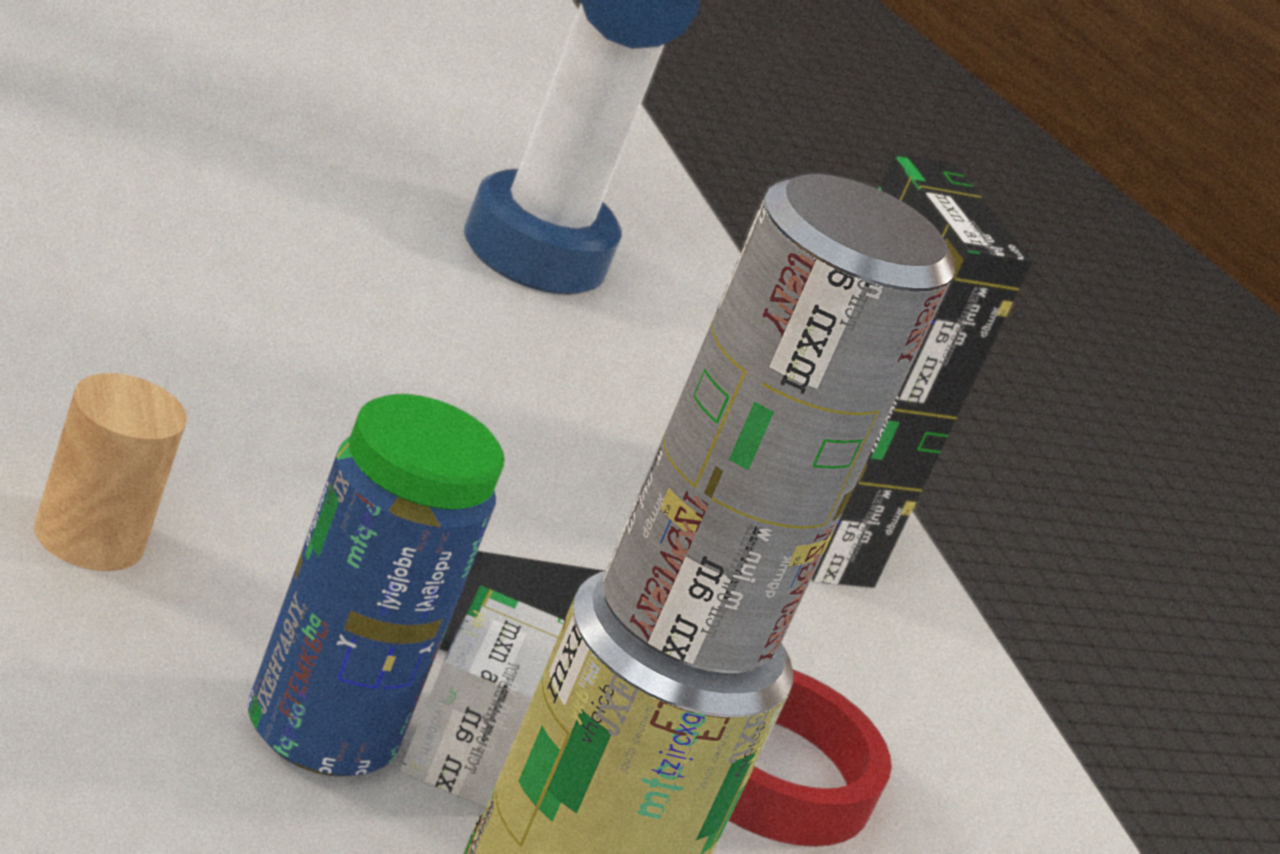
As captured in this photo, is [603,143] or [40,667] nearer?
[40,667]

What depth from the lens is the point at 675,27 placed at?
146.6 cm

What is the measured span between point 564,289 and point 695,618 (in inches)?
31.21

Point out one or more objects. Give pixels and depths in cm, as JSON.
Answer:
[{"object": "cylinder", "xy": [109, 471], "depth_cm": 115.4}, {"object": "jar", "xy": [376, 584], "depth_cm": 106.6}]

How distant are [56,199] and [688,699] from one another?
0.76m

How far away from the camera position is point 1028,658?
9.223 ft

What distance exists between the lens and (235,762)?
110.5 cm

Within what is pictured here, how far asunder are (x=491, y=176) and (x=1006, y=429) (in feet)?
5.76

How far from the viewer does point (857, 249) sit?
711 millimetres

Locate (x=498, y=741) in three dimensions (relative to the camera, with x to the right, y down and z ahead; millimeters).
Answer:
(-56, 125, 1121)

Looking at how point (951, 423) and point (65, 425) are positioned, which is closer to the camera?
point (65, 425)

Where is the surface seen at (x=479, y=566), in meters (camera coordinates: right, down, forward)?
(-0.072, 0.063, 1.270)

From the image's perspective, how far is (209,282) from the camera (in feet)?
4.66

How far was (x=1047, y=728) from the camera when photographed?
1.34 meters

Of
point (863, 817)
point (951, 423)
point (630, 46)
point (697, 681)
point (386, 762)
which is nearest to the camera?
point (697, 681)

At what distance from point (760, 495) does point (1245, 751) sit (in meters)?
2.17

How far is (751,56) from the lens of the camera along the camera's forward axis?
3955 millimetres

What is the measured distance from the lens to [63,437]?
1164 millimetres
